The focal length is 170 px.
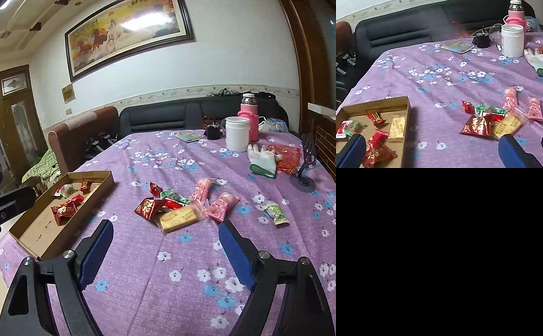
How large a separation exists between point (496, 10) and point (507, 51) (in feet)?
3.769

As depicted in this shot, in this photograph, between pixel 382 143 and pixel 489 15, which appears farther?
pixel 489 15

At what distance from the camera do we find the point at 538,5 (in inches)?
63.98

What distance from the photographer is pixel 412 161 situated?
307 millimetres

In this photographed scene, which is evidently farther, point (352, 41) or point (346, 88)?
point (352, 41)

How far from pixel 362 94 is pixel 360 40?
1.325 metres

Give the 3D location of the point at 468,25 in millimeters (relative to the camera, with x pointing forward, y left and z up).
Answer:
(1523, -269, 546)

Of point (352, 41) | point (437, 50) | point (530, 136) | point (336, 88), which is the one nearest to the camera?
point (530, 136)

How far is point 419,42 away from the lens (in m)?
1.548

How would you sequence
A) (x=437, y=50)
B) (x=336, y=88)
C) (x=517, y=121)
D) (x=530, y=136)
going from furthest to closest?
(x=336, y=88), (x=437, y=50), (x=517, y=121), (x=530, y=136)

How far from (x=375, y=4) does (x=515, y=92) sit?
182.1 centimetres

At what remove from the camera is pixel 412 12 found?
1.590m

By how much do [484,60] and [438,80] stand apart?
0.191 metres

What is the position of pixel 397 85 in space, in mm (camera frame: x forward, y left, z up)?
(551, 134, -4)

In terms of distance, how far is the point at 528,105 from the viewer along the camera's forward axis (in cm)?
37.6

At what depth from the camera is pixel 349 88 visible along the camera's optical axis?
1.280 meters

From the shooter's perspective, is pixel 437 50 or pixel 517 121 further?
pixel 437 50

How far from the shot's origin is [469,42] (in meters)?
0.761

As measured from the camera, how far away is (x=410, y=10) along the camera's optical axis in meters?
1.610

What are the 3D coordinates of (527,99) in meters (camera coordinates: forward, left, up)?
(0.390, -0.220, -0.039)

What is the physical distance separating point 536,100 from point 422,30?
1.402m

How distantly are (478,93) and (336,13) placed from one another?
6.757 ft

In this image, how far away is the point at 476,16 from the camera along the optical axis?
4.998 ft
